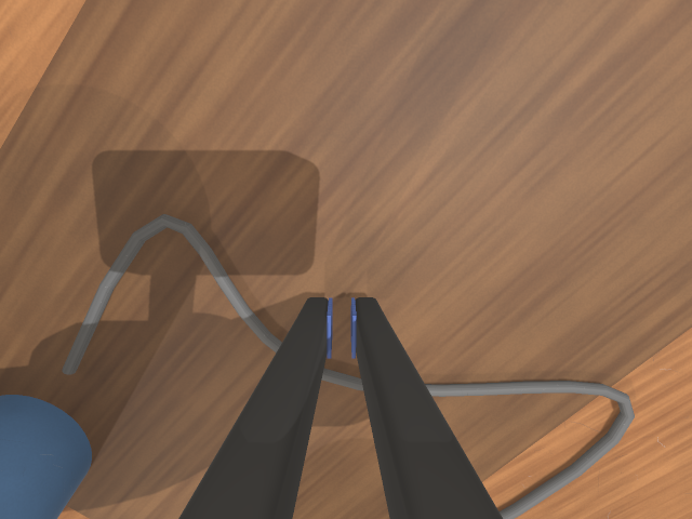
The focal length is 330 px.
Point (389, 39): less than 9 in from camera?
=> Yes.
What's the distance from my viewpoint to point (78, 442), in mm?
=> 151 mm.
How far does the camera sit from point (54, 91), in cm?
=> 11 cm.
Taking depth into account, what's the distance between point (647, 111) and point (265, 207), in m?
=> 0.14 m.
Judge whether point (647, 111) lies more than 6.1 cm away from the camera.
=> Yes.
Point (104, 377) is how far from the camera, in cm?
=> 15 cm.
